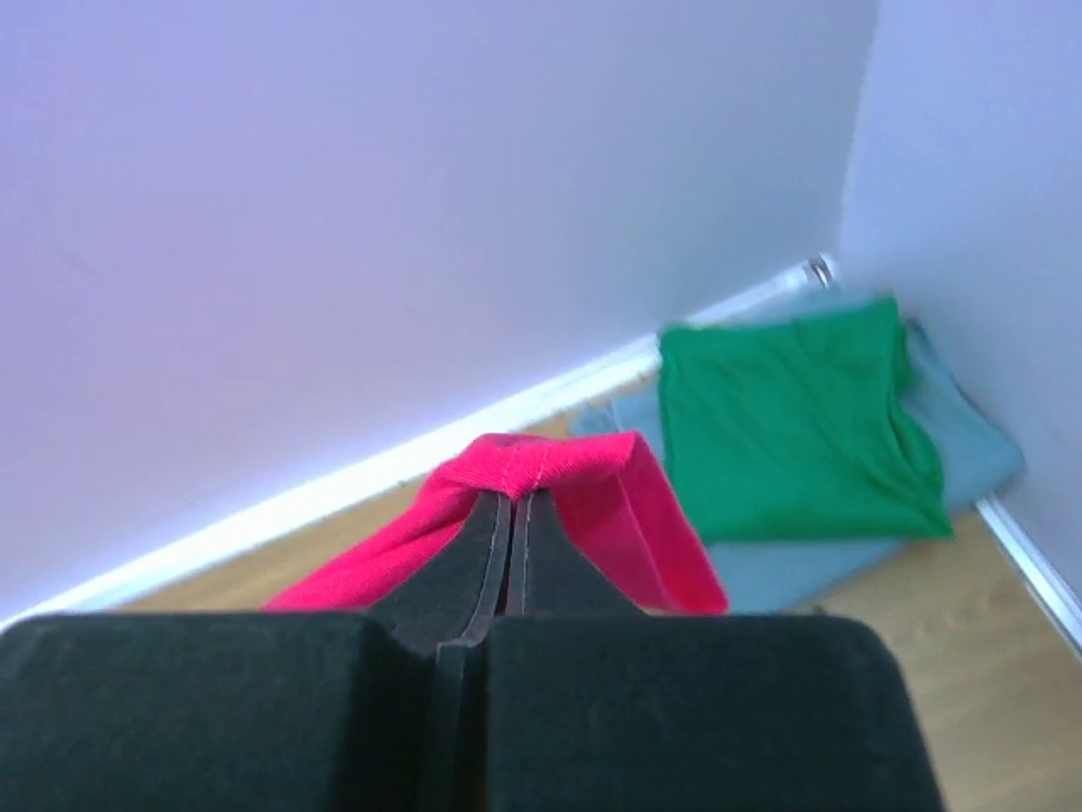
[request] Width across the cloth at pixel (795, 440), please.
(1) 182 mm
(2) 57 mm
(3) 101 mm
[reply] 1
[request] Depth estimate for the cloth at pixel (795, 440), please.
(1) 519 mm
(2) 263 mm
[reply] 1
